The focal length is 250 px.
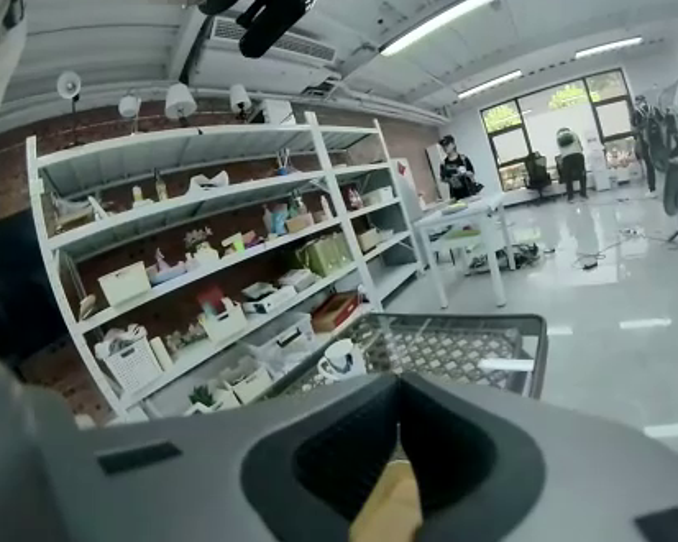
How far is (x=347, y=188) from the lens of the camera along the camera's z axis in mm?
2956

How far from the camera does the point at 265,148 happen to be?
2126 millimetres

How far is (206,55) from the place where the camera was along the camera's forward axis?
4.796 feet

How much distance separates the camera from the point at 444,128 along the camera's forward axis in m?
4.979

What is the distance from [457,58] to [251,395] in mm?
4780

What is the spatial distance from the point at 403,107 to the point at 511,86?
295.1 centimetres

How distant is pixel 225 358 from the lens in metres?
1.764

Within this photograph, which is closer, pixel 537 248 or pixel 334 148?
pixel 537 248

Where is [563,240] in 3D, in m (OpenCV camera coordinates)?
(2.542, -0.315, 2.081)

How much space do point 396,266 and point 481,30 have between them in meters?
3.420

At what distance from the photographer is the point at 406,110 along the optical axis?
146.41 inches

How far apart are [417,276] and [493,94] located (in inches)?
186.72

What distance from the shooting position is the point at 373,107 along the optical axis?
3227 millimetres

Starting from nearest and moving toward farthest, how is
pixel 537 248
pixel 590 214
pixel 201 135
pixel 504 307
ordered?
pixel 201 135
pixel 504 307
pixel 537 248
pixel 590 214

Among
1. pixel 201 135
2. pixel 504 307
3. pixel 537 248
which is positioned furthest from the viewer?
pixel 537 248

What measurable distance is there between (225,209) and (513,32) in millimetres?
4258

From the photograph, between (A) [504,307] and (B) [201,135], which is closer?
(B) [201,135]

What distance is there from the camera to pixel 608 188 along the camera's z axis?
3022 mm

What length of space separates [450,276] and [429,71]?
11.026ft

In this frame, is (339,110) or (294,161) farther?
(339,110)

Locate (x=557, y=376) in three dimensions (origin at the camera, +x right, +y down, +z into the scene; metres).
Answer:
(1.036, 0.559, 0.877)

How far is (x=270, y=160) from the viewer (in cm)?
235.2

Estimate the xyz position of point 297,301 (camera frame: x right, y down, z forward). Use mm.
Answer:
(-293, 215, 1787)
